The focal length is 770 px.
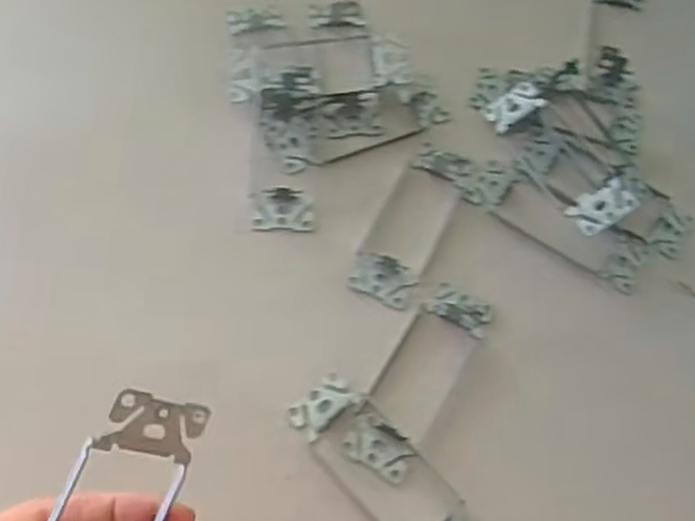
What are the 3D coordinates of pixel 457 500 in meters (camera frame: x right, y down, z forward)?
(0.050, 0.110, 0.350)

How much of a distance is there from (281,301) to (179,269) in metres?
0.055

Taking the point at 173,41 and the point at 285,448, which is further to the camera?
the point at 173,41

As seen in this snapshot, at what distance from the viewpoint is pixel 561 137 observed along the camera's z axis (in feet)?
1.458

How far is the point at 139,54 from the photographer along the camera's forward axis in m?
0.450

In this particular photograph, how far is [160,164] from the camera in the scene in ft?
1.376

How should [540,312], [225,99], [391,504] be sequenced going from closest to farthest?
[391,504]
[540,312]
[225,99]

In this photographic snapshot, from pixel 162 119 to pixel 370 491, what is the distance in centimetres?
22.9

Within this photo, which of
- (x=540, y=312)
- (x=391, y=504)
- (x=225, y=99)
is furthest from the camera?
(x=225, y=99)

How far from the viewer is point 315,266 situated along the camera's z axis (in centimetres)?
40.5

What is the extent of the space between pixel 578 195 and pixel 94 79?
279 mm

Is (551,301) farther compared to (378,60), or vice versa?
(378,60)

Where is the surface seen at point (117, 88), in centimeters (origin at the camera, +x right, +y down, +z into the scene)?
(-12.8, -9.6, 43.7)

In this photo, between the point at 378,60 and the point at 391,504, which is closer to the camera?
the point at 391,504

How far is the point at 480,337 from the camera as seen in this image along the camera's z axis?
389mm

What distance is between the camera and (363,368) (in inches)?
14.86

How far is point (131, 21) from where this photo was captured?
464 millimetres

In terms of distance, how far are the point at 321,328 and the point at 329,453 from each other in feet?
0.206

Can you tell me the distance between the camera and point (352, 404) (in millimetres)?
368

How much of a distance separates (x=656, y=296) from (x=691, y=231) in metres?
0.047

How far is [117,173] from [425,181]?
167mm

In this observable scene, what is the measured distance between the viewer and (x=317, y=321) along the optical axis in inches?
15.39

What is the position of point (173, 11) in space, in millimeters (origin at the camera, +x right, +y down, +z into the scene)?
(-106, -151, 474)
